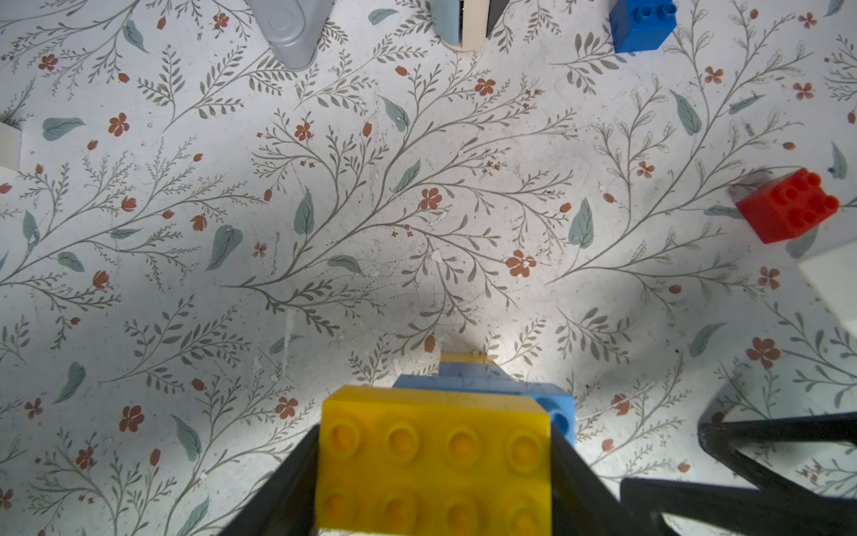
* **distance, fingertips to the yellow block @ x=433, y=455:** 0.017 m.
